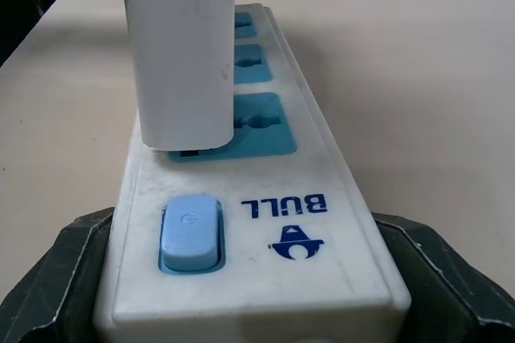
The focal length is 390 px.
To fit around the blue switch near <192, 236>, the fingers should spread 11 millimetres.
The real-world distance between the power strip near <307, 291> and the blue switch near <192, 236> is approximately 22 millimetres.
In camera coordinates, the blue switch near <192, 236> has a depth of 71 millimetres.
